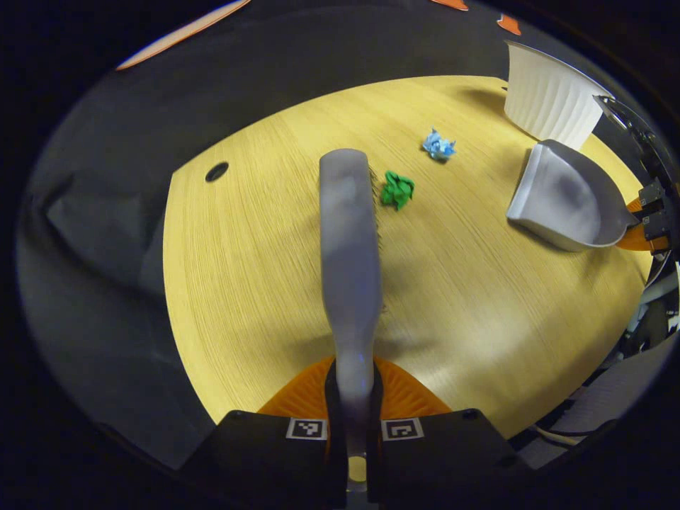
Prompt: Need depth of the green paper scrap at column 398, row 189 from the camera.
(1) 0.806 metres (2) 0.244 metres (3) 0.443 metres
Response: 2

Prompt: I'm trying to tell which is farther from the camera, the wooden desktop at column 241, row 268 or the point at column 438, row 279.
(1) the wooden desktop at column 241, row 268 (2) the point at column 438, row 279
Response: 1

Prompt: Is the point at column 253, row 149 farther from the camera than the blue scrap at column 438, row 145?
(1) No (2) Yes
Response: 2

Prompt: What's the depth to the point at column 439, row 299?
(1) 0.101 metres (2) 0.205 metres (3) 0.025 metres (4) 0.050 metres
Response: 2

Prompt: the depth at the point at column 190, row 299?
(1) 1.244 metres (2) 0.263 metres (3) 0.572 metres (4) 0.121 metres
Response: 2

Prompt: please estimate depth for the point at column 213, row 316
(1) 0.123 metres (2) 0.246 metres (3) 0.061 metres (4) 0.031 metres
Response: 2

Prompt: Which of these is closer to the viewer: the point at column 422, row 372 or the point at column 462, row 127?
(1) the point at column 422, row 372 (2) the point at column 462, row 127
Response: 1

